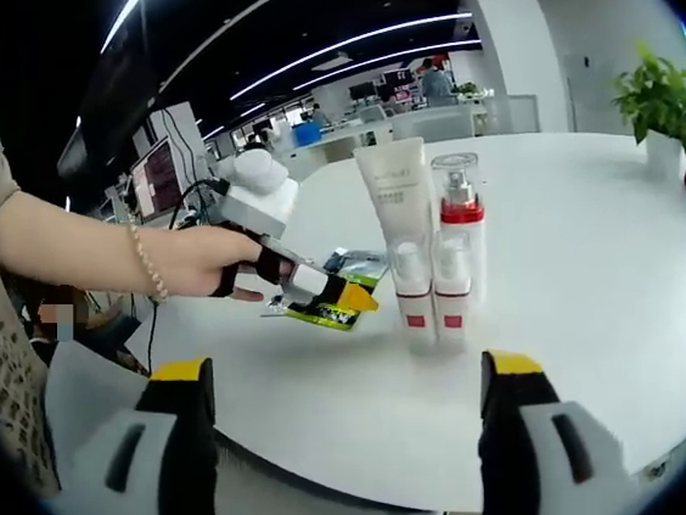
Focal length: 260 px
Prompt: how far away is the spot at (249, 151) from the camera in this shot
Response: approx. 21.2 centimetres

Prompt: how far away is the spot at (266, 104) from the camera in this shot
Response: approx. 464.8 centimetres

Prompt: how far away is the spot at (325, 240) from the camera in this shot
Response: approx. 50.9 centimetres

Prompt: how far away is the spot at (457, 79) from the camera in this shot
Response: approx. 390.0 centimetres

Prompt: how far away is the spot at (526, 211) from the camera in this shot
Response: approx. 35.7 centimetres

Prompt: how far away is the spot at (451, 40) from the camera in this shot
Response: approx. 343.6 centimetres

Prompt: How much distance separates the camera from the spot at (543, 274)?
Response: approx. 24.1 centimetres

